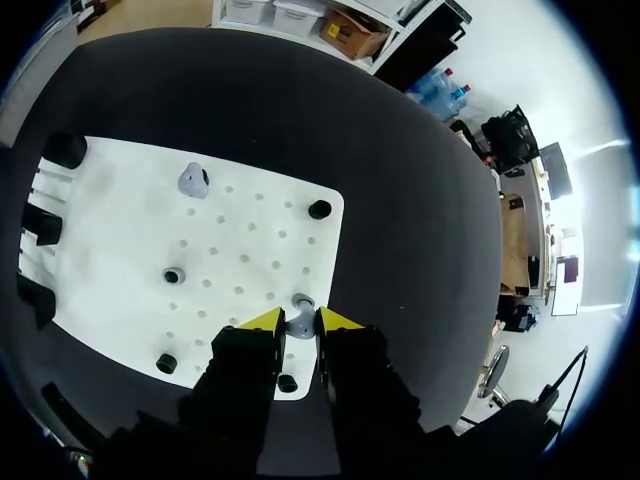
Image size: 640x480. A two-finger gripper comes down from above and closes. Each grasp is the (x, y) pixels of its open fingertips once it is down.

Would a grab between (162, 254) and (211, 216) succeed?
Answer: No

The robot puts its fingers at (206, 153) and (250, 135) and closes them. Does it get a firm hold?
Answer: No

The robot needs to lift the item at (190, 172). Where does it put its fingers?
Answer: [[171, 208], [224, 178]]

